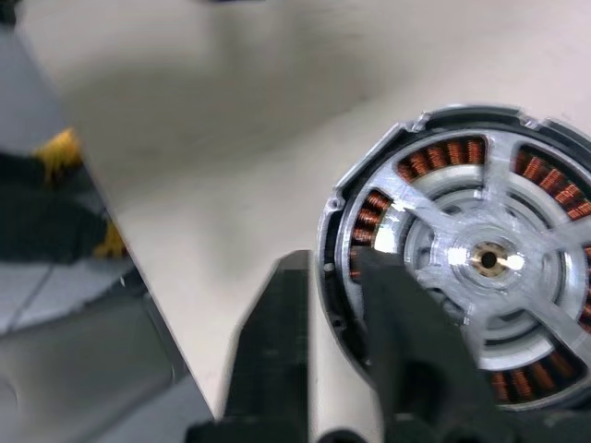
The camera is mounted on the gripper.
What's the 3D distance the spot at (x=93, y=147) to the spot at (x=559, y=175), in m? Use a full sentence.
The distance separating the spot at (x=93, y=147) and the spot at (x=559, y=175) is roughly 0.158 m.
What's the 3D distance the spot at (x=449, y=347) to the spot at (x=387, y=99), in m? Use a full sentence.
The distance separating the spot at (x=449, y=347) and the spot at (x=387, y=99) is roughly 0.095 m.
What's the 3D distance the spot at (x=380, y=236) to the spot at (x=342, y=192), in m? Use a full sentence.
The distance separating the spot at (x=380, y=236) and the spot at (x=342, y=192) is roughly 0.018 m.
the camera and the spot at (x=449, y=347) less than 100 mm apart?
yes
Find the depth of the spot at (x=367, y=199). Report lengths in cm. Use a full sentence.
The spot at (x=367, y=199) sits 10.8 cm from the camera.
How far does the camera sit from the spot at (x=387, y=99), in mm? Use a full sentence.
The distance from the camera to the spot at (x=387, y=99) is 131 mm.
